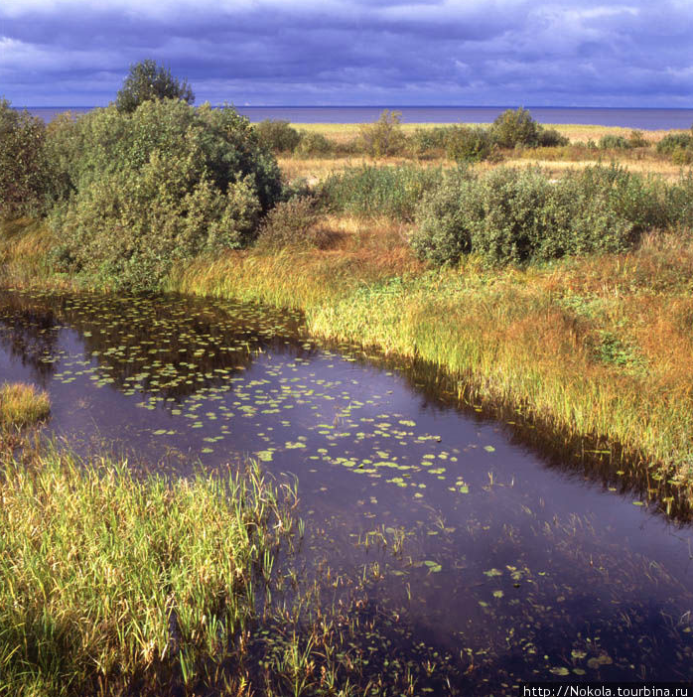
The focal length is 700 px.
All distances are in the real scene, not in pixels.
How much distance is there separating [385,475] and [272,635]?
2994 millimetres

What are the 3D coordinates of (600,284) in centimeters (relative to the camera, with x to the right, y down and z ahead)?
(499, -126, 1385)

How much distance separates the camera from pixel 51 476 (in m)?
7.31

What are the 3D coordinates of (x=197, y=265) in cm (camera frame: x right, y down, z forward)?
(-385, -214, 1816)

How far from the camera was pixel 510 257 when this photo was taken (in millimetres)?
16246

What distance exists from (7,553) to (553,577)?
184 inches

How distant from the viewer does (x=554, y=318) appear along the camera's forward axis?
38.7 ft

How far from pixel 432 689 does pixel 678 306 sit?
892 centimetres

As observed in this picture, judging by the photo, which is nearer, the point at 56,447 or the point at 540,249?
the point at 56,447

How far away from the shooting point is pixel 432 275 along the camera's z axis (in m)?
16.2

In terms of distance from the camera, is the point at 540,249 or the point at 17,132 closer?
the point at 540,249

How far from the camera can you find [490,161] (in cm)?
3939

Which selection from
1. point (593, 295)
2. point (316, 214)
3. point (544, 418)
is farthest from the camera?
point (316, 214)

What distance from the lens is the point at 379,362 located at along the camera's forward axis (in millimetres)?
12695

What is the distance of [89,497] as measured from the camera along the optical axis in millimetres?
6874

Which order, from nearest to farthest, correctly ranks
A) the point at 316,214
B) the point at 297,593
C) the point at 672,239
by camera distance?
the point at 297,593 → the point at 672,239 → the point at 316,214

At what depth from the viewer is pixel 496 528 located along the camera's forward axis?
7.13 metres

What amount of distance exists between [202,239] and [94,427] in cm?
990

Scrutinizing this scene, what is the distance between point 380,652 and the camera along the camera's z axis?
5.36m

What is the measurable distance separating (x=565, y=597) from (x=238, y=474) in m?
3.79

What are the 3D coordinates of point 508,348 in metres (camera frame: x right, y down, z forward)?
(2.62, 0.01, 11.37)

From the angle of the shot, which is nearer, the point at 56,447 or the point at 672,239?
the point at 56,447

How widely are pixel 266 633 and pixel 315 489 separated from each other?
2.40m
